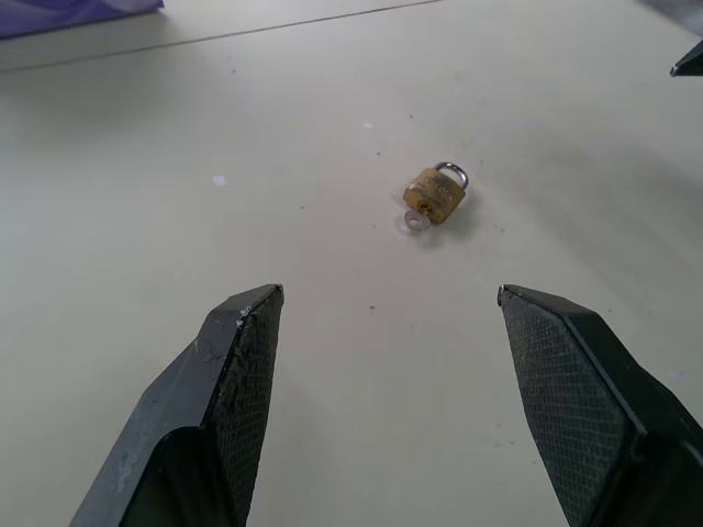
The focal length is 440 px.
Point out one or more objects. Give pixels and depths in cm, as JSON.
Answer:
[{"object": "small silver key", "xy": [415, 221], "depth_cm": 20.3}, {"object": "padlock", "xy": [436, 193], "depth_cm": 20.7}]

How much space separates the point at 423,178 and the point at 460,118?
8.0 cm

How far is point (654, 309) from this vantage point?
0.666 feet

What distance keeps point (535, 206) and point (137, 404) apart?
8.51 inches

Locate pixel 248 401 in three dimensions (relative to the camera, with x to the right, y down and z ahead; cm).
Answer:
(-1.7, 2.3, 7.3)

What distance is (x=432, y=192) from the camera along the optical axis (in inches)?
8.12

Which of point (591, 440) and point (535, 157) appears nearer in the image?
point (591, 440)

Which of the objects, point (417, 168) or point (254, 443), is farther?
point (417, 168)

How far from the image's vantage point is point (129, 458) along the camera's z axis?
0.186 feet

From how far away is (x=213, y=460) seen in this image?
6.1cm

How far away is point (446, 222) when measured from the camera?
0.21m

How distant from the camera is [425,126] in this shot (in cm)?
24.9

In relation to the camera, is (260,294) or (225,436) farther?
(260,294)

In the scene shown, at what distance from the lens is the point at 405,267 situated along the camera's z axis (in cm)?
18.4

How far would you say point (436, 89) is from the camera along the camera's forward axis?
28.0cm

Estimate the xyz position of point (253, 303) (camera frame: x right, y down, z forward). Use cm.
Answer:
(-1.9, 0.7, 8.2)

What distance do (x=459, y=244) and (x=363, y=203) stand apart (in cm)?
4.8

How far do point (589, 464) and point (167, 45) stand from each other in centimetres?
27.9
